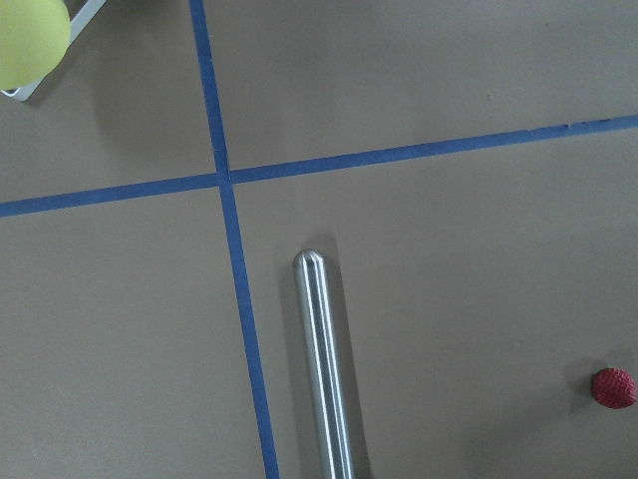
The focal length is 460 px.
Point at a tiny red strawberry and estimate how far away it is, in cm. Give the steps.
Position in the image: (612, 383)
Opposite edges: (614, 368), (614, 408)
Apparent size = 408 - 368 = 40 px
Real size: about 3.1 cm
Distance from the camera = focal length * real size / apparent size = 460 * 3.1 / 40 = 35.6 cm
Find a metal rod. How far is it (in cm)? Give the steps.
Position in the image: (311, 273)
Opposite edges: (309, 367), (338, 363)
Apparent size = sqrt((338 - 309)^2 + (367 - 363)^2) = 29 px
Real size: about 2.2 cm
Distance from the camera = focal length * real size / apparent size = 460 * 2.2 / 29 = 34.9 cm
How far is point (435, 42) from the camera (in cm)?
34.4
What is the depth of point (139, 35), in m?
0.324
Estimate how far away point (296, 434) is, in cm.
34.9
